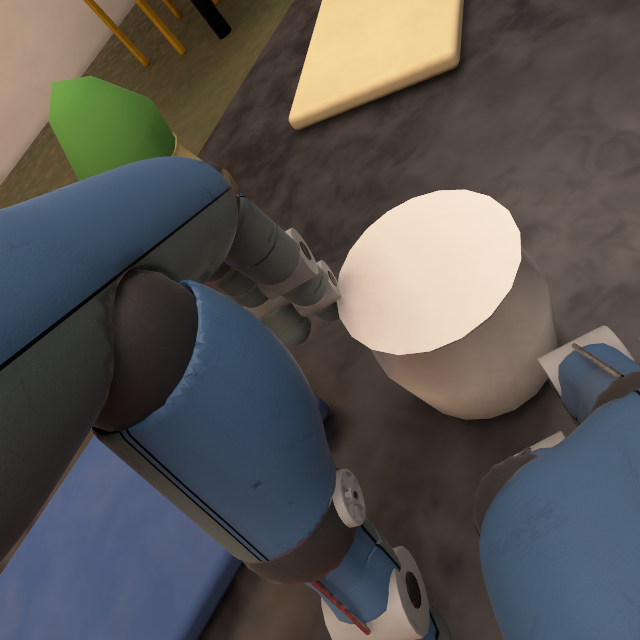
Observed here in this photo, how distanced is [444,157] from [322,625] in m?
0.374

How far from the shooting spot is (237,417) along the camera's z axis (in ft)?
0.392

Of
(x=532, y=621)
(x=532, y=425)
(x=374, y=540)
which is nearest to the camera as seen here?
(x=532, y=621)

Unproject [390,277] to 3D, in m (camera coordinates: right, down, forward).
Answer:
(0.039, -0.023, 0.288)

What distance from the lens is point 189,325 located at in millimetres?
117

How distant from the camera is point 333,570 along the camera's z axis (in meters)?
0.157

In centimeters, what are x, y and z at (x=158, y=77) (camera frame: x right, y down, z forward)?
(-76.2, -114.4, 245.9)

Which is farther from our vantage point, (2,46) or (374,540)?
(2,46)

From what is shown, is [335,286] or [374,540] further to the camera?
[335,286]

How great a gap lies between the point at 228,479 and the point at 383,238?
210mm

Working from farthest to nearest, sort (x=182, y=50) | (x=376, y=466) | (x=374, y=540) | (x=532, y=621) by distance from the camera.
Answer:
(x=182, y=50)
(x=376, y=466)
(x=374, y=540)
(x=532, y=621)

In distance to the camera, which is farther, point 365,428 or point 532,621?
point 365,428

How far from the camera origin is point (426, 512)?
315 mm

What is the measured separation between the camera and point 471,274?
0.260 metres

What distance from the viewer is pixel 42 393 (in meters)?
0.085

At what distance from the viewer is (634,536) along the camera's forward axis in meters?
0.092

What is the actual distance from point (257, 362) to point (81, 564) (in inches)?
15.27

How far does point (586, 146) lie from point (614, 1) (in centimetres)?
16.2

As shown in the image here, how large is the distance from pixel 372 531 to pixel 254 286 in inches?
6.55

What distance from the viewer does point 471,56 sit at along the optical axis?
1.666 feet

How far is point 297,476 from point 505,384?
7.31 inches

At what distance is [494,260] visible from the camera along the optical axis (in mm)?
257

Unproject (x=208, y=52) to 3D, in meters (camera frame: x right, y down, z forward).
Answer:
(-0.484, -1.162, 2.264)
